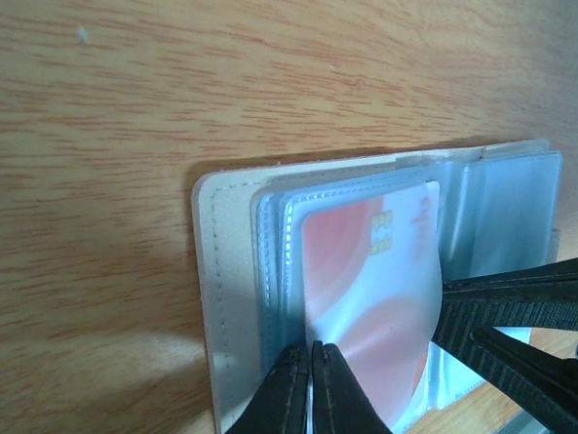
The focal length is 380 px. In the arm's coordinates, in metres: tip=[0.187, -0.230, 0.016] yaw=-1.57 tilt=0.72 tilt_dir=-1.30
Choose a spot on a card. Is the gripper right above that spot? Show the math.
Card: at (370, 252)
Going straight down, the gripper lands at: (310, 365)
Offset right in the picture ≈ 0.020 m
Offset up in the picture ≈ 0.025 m
Picture right, in the arm's axes = (cos(yaw), sin(yaw)) = (cos(-1.57), sin(-1.57)) = (0.001, -1.000)
Picture up, in the arm's axes = (-sin(yaw), cos(yaw)) = (1.000, 0.001)
Move = offset right × picture right + offset up × picture up = 0.020 × (0.001, -1.000) + 0.025 × (1.000, 0.001) = (0.025, -0.020) m
Target = tip + move = (0.187, -0.230) + (0.025, -0.020) = (0.212, -0.250) m
Length of the move = √(0.025² + (-0.020)²) = 0.032 m
Lined up (within 0.02 m)? 0.032 ≥ 0.02, so no
